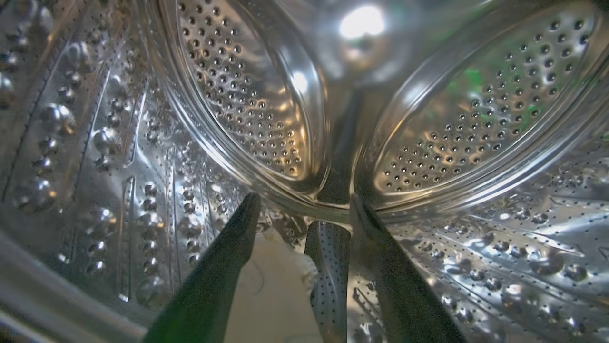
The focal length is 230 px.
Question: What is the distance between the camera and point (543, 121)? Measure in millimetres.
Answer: Its depth is about 244 millimetres.

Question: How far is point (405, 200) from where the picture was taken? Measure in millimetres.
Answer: Its depth is about 323 millimetres.

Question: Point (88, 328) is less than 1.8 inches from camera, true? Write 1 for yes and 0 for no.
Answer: 0

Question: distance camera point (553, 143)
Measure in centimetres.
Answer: Around 23.8 centimetres.

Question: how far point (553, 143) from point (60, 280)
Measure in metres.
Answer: They're about 0.421 metres apart.

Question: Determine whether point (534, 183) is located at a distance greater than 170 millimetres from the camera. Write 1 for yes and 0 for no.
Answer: 1

